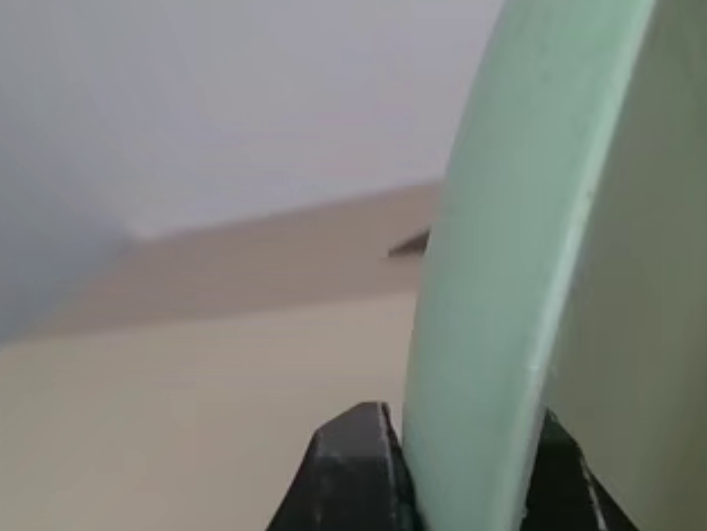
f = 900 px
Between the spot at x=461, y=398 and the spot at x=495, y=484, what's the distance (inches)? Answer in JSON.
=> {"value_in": 0.3}
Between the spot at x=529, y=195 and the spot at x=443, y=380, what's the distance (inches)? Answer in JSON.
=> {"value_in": 0.6}
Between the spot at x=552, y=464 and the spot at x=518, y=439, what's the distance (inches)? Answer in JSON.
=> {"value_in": 0.4}
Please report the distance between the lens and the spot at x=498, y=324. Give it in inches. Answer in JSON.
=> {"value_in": 2.5}
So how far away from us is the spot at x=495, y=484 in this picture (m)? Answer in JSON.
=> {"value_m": 0.062}
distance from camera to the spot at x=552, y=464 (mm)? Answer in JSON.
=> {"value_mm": 70}
